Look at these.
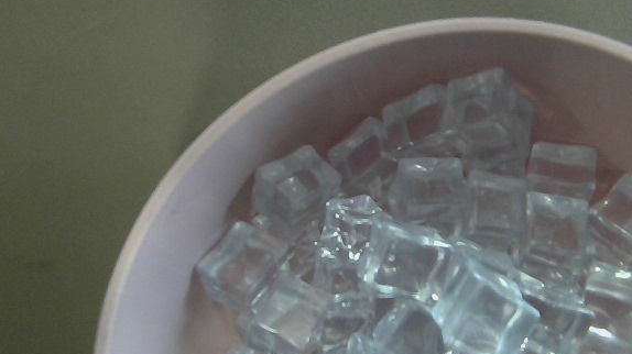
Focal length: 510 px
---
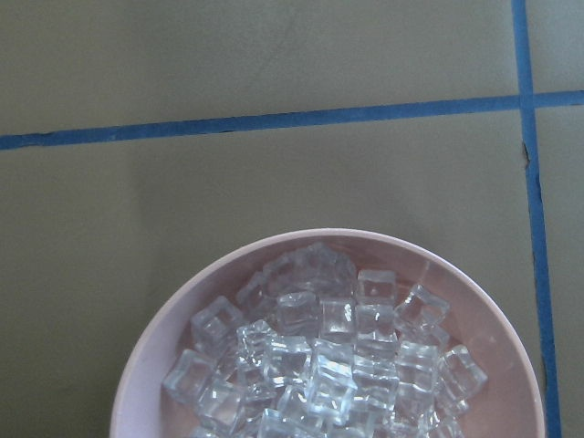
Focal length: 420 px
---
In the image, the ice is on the left.
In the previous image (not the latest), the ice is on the right.
